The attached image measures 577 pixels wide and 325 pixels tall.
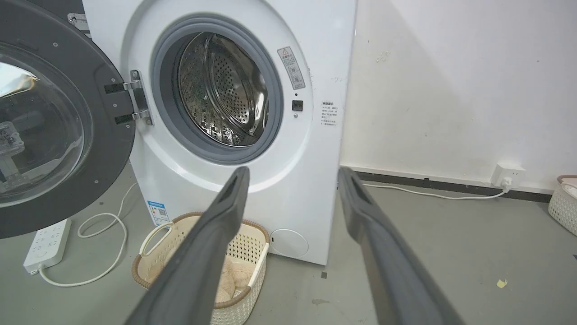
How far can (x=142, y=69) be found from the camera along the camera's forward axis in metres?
0.522

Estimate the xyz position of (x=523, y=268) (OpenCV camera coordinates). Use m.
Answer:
(0.706, 0.327, 0.621)

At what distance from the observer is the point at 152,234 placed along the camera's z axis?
1.807 feet

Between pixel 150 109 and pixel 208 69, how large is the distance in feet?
0.769

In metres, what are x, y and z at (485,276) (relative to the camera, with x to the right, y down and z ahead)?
(0.568, 0.336, 0.608)

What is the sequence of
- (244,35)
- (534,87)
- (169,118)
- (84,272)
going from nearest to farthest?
(244,35), (169,118), (84,272), (534,87)

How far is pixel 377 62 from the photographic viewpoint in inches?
32.79

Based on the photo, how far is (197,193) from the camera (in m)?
0.626

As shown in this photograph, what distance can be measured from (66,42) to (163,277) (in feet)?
1.915

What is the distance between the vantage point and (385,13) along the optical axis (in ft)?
2.482

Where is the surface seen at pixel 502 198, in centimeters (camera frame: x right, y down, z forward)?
(92.3, 16.8, 91.7)

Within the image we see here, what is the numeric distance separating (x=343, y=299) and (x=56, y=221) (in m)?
0.710

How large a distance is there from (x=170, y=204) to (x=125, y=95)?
13.29 inches

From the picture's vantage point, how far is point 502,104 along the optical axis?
2.553 ft

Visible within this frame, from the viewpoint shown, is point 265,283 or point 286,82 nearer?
point 286,82

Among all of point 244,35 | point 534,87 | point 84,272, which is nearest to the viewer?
point 244,35

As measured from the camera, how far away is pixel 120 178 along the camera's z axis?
110.3cm

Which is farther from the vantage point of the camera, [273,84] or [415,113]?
[415,113]

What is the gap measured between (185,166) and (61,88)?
0.302m

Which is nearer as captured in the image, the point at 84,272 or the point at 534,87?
the point at 84,272

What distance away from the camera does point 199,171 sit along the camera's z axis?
61.0cm

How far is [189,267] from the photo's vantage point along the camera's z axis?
6.4 centimetres

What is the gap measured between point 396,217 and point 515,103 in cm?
59.4
